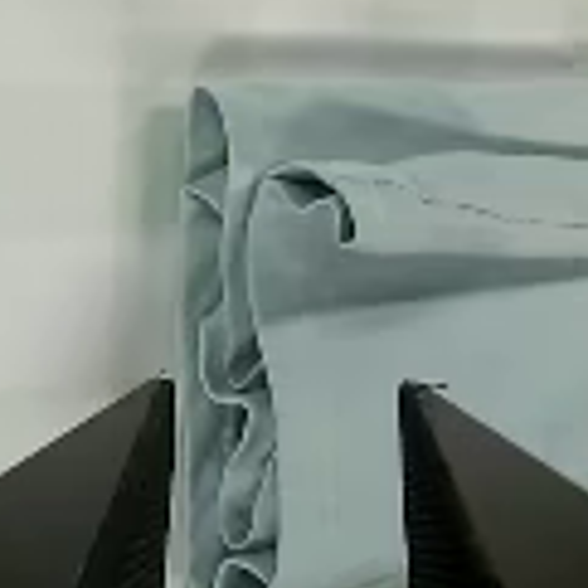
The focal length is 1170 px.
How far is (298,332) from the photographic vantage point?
0.340 meters

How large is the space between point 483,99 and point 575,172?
4.7 cm

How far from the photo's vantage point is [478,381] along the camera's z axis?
1.238ft

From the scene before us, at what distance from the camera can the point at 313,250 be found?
1.108 feet

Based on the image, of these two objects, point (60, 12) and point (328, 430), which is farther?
point (328, 430)

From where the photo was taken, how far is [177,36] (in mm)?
305

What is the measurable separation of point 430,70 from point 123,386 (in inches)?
5.11

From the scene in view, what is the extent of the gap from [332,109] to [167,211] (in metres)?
0.058

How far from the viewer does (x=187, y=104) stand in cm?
31.1

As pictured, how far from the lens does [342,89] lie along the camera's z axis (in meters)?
0.333

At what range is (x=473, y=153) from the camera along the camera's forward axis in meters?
0.361

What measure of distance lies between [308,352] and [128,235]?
6.7cm

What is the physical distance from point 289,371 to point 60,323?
7.1 cm

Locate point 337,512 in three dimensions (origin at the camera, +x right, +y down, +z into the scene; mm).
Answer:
(13, 66, 358)

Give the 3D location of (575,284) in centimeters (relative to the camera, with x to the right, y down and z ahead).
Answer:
(9.5, -0.3, 39.2)

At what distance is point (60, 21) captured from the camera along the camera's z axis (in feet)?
0.948

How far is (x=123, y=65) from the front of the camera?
299 mm

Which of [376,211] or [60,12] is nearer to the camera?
[60,12]

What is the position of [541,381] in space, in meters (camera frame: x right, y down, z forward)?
(0.083, 0.029, 0.391)

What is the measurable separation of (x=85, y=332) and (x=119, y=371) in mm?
15
